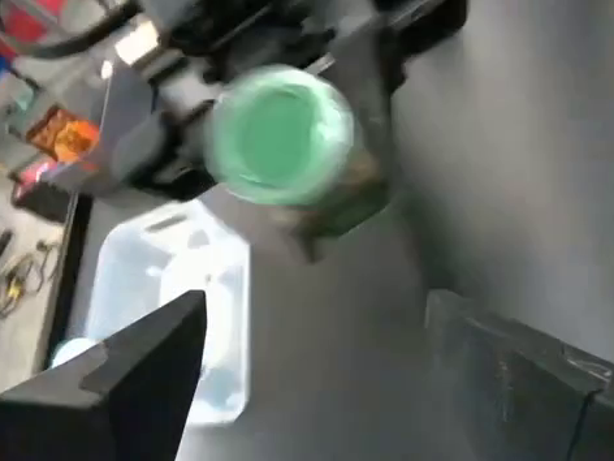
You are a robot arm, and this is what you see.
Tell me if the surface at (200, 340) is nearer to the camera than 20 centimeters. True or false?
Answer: True.
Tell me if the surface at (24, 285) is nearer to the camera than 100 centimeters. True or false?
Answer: False.
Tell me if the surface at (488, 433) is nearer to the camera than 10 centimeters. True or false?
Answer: True.
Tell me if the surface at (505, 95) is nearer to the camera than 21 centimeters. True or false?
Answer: False.
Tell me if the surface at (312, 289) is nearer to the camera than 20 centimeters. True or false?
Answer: False.
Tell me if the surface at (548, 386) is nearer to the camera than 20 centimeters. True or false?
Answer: True.
